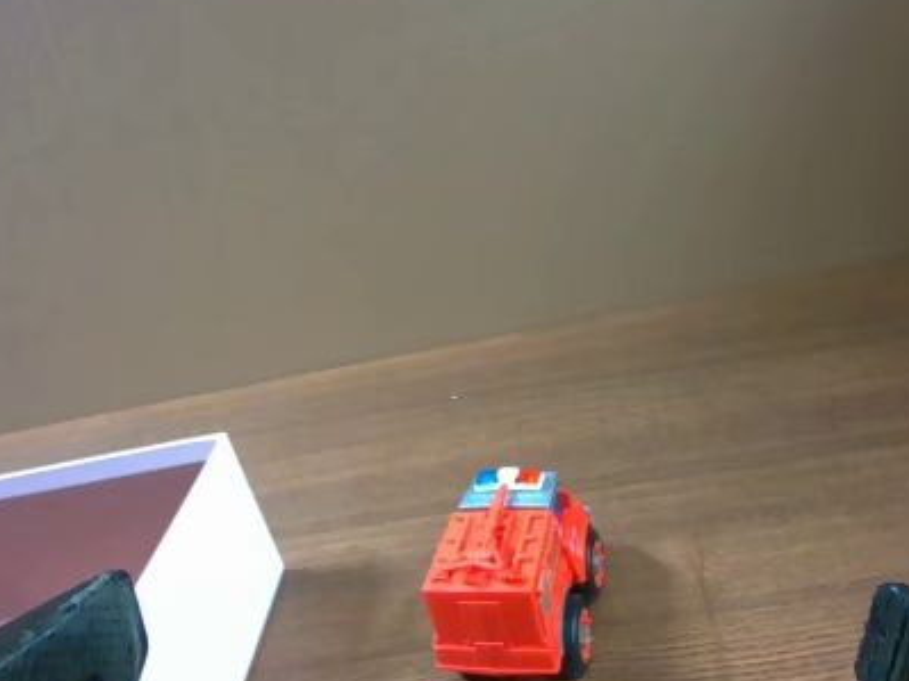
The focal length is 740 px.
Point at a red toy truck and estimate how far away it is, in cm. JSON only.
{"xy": [513, 579], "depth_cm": 27.7}
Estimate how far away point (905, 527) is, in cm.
34.9
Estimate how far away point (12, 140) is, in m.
0.56
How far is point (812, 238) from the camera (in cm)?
61.3
